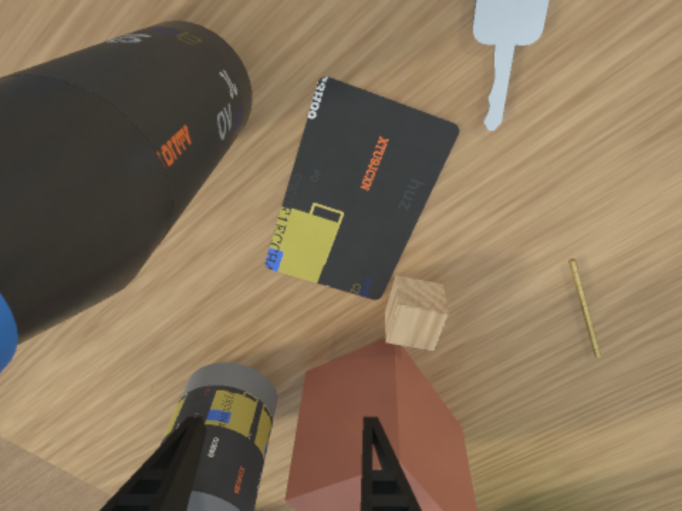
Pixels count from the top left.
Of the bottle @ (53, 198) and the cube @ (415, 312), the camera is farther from the cube.
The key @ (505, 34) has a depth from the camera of 15.4 centimetres.
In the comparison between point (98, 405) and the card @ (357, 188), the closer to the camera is the card @ (357, 188).
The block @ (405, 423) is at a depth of 19.3 centimetres.
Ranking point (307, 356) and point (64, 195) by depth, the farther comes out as point (307, 356).
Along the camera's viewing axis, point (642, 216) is 18.8 centimetres out.
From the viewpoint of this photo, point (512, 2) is 14.9 centimetres away.
